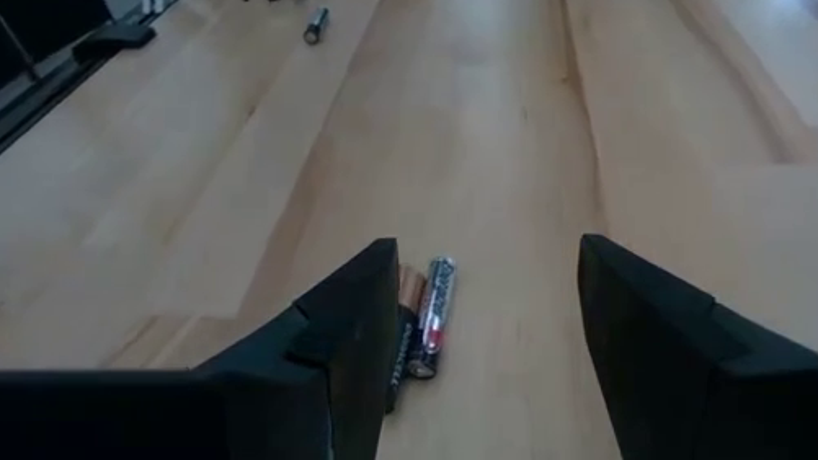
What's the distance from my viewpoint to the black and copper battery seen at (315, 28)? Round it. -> Approximately 0.37 m.
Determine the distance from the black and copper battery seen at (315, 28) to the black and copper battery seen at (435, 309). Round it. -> That's roughly 0.25 m.
